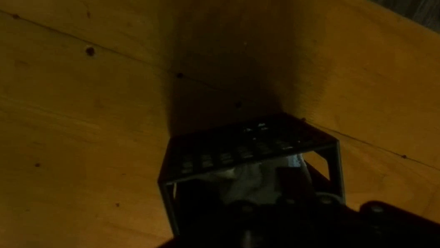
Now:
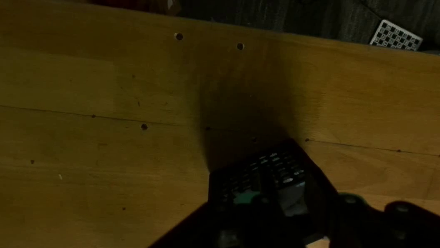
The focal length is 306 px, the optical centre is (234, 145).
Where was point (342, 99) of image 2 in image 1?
[355, 77]
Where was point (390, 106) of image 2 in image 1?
[407, 98]
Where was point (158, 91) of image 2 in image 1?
[121, 5]
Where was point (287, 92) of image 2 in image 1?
[291, 50]
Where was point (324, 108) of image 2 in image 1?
[331, 83]
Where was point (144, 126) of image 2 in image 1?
[90, 51]
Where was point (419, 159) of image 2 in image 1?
[423, 171]
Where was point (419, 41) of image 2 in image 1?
hidden
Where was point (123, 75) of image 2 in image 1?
out of view
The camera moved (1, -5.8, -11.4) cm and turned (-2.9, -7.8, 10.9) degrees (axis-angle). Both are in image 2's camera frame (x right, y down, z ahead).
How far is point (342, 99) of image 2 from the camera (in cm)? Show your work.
In image 1: (355, 77)
Lens distortion: small
Corrected for the turn = (355, 77) rotated by (2.9, 7.8, -10.9) degrees = (390, 28)
Parallax in y = 28 - 99 = -71 px
Pixels from centre = 28 - 145 = -117 px
Depth = (focal length * move down - pixels from centre * move ahead) / parallax = (306 * (-5.8) - (-117) * (-11.4)) / (-71) = (-1774.8 - 1333.8) / (-71) = -3108.6 / (-71) = 43.8 cm
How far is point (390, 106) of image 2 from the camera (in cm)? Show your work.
In image 1: (407, 98)
Lens distortion: small
Corrected for the turn = (407, 98) rotated by (2.9, 7.8, -10.9) degrees = (454, 37)
Parallax in y = 37 - 106 = -69 px
Pixels from centre = 37 - 145 = -108 px
Depth = (focal length * move down - pixels from centre * move ahead) / parallax = (306 * (-5.8) - (-108) * (-11.4)) / (-69) = (-1774.8 - 1231.2) / (-69) = -3006 / (-69) = 43.6 cm
